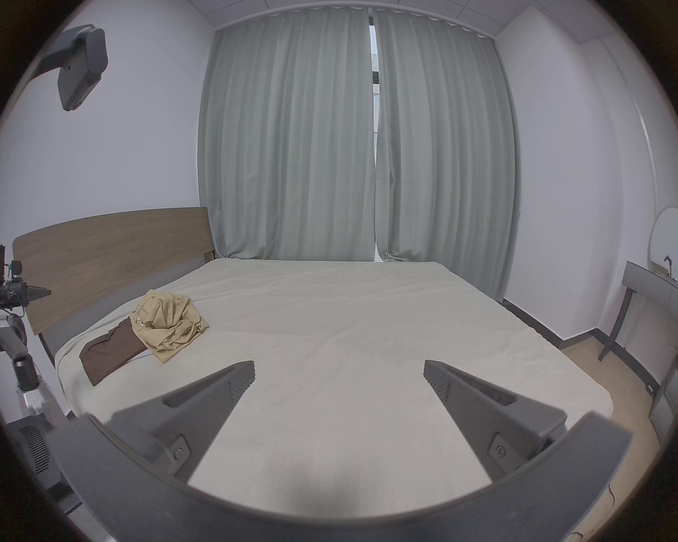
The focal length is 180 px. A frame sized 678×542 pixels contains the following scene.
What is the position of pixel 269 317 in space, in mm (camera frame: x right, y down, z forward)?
(-259, 171, 657)

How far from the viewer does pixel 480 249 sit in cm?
132.8

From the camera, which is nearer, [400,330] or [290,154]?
[400,330]

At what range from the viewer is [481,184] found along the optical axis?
3.833ft

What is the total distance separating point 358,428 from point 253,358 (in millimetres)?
332

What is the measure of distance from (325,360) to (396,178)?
1314mm

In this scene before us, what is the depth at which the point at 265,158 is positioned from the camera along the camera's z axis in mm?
1238

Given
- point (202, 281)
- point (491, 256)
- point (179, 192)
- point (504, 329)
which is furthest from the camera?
point (491, 256)

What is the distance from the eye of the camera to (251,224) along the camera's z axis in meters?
1.422

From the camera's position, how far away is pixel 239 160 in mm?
1248

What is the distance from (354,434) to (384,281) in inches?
32.75

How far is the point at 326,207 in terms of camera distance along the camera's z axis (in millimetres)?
1378

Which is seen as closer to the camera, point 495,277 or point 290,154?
point 290,154

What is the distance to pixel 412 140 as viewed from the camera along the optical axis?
1.118 m

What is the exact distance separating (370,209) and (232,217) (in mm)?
1160

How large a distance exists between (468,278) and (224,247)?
7.238 ft

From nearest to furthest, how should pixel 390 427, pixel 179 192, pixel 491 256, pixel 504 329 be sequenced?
pixel 390 427
pixel 504 329
pixel 179 192
pixel 491 256

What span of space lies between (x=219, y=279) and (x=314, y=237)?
76.5 cm

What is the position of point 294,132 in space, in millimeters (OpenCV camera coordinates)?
(-333, -1056, 1163)

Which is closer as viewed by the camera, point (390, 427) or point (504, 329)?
point (390, 427)

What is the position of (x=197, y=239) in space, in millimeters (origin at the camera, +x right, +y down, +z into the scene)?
(-1153, -267, 1264)

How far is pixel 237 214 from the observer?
140.4 cm

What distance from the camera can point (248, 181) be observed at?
129.7 cm
